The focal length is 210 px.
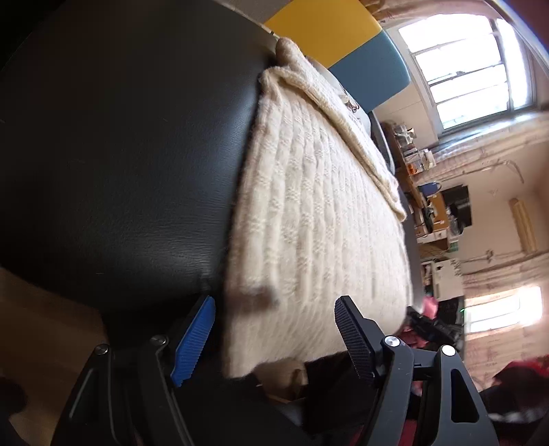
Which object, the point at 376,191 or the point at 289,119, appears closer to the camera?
the point at 289,119

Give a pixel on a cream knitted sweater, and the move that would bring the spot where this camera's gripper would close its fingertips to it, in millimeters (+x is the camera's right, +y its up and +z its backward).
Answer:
(309, 206), offset (33, 67, -59)

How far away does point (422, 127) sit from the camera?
3.900ft

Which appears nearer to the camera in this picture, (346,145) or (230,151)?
(230,151)

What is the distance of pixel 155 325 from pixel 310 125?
0.26m

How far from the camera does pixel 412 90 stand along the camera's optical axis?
929mm

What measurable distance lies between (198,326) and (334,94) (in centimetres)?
38.7

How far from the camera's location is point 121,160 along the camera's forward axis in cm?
9.7

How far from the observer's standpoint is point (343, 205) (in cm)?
24.0

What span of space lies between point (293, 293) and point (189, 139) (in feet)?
0.45

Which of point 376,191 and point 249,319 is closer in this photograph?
point 249,319

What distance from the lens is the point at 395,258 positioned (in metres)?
0.36

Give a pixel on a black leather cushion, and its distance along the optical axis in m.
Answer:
(120, 154), 0.096 m

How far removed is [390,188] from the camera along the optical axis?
0.43m

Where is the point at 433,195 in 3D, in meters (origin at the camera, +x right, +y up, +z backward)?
(1.773, 0.513, -1.812)

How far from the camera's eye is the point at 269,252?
0.489ft

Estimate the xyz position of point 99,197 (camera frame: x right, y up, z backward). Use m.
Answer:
(-0.095, 0.024, -0.086)

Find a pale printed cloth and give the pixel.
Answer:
(350,100)

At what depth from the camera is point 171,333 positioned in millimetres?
80

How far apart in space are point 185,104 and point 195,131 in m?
0.03
